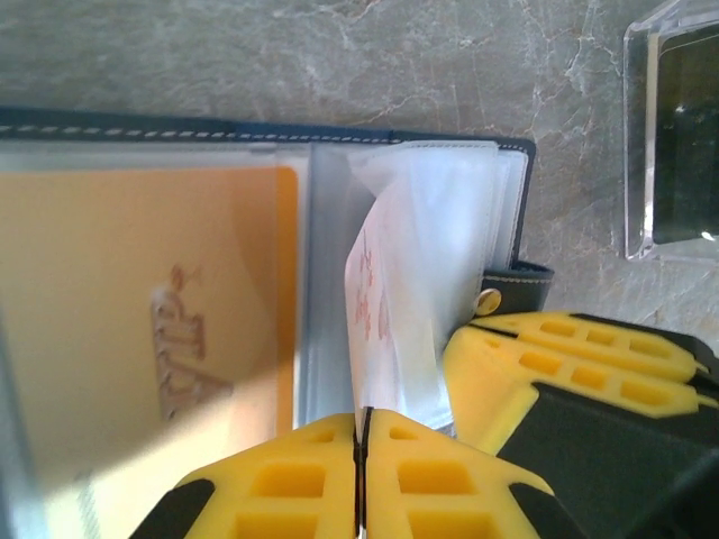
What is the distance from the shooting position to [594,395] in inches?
4.01

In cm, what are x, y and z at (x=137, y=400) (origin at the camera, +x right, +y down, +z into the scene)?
(-4.6, 2.8, 9.4)

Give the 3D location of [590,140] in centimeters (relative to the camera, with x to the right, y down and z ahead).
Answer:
(9.0, -4.9, 16.6)

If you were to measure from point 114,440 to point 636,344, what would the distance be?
138 mm

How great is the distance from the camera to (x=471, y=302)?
138 millimetres

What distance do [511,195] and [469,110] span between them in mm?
33

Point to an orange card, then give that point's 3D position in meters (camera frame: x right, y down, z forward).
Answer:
[136,282], at (-0.043, 0.002, 0.087)

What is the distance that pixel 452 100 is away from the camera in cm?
12.4

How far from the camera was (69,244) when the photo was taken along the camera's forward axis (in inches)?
3.09

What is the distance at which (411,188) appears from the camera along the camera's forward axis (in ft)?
0.375

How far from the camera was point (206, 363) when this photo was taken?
10.1 cm

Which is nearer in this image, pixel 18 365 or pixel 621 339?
pixel 18 365

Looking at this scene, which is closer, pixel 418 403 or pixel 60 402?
pixel 60 402

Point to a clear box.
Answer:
(674, 135)

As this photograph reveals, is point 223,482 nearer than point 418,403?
Yes

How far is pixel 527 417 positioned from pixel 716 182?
14.7cm

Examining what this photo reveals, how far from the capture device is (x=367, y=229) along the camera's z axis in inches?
4.35

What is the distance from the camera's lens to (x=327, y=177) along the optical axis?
107 millimetres

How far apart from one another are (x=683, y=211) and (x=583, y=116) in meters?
0.073
